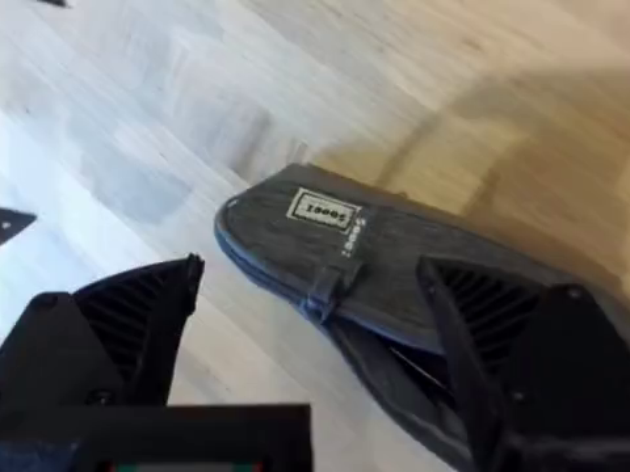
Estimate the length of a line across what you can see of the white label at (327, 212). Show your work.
Physical span ≈ 3.4 cm
Edges: (292, 201), (351, 220)
Span in pixels = √((351 − 292)² + (220 − 201)²) = 62 px
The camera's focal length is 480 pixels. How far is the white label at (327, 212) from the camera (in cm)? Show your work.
Distance from the camera = focal length × physical span / span in pixels = 480 × 3.4 / 62 = 26.3 cm
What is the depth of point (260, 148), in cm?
31.8
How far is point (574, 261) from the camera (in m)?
0.258
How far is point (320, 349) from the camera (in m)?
0.324
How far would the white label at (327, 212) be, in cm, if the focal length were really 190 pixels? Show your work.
Distance from the camera = focal length × physical span / span in pixels = 190 × 3.4 / 62 = 10.4 cm
